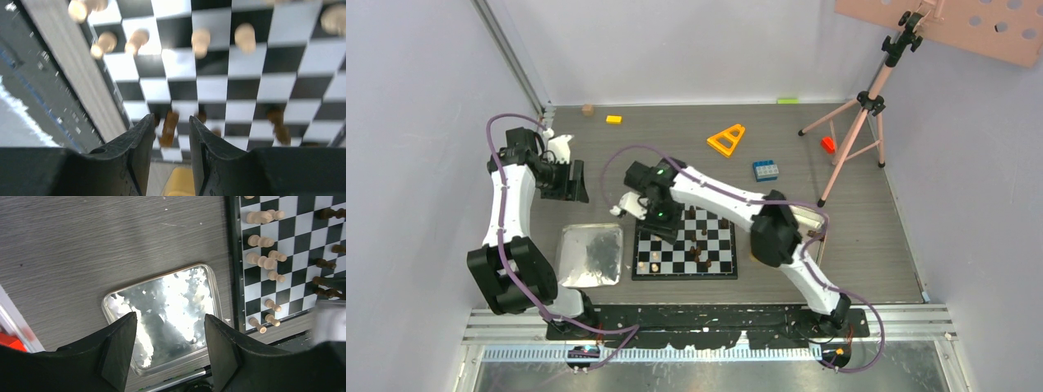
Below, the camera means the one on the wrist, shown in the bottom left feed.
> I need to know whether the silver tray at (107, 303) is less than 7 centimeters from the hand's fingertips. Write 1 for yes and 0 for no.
0
